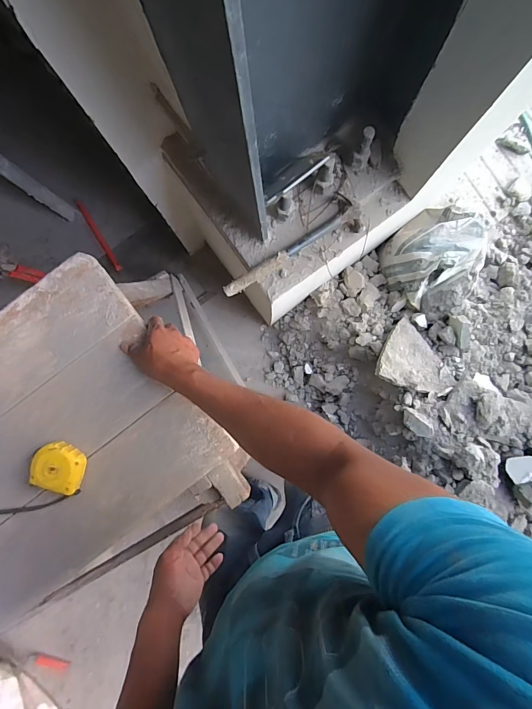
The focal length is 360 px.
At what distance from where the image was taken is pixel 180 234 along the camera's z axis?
1.287 metres

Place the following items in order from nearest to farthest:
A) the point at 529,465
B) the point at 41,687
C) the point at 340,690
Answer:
1. the point at 340,690
2. the point at 529,465
3. the point at 41,687

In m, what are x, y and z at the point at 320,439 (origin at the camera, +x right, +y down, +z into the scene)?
(0.057, 0.089, 0.383)

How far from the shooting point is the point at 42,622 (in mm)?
1322

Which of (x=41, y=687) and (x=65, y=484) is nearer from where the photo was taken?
(x=65, y=484)

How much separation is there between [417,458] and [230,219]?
872 millimetres

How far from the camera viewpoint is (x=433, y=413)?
3.541 ft

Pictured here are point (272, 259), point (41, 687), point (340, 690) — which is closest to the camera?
point (340, 690)

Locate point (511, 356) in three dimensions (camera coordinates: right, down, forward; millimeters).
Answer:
(785, 8, 1167)

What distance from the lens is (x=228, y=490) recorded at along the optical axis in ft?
1.887

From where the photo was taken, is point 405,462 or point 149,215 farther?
point 149,215

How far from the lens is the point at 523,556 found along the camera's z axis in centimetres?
18.8

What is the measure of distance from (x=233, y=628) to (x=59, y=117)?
1.642 metres

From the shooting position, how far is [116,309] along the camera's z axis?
0.560 m

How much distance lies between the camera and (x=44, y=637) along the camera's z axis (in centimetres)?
131.8

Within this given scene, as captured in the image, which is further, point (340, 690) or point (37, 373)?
point (37, 373)

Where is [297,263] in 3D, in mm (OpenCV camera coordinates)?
(70, -200, 802)

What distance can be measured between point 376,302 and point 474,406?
41.8 centimetres

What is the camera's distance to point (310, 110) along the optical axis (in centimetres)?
63.0

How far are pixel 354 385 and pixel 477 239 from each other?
56.5 centimetres

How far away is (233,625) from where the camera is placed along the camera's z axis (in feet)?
1.135

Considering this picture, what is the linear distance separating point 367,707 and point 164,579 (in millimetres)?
419

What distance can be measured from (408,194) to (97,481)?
0.808m
